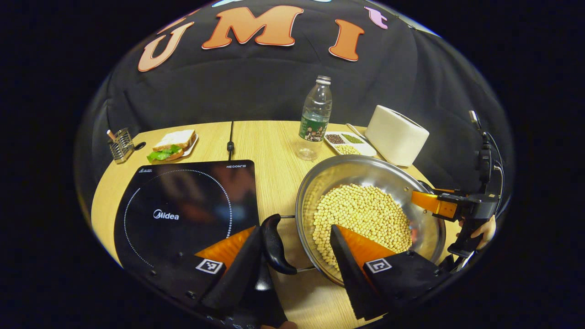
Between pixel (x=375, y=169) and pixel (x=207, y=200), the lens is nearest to pixel (x=207, y=200).
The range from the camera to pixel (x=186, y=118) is 498 mm.
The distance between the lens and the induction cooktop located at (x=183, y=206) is 159 mm.
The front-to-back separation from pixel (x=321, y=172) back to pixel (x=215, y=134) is 216 mm.
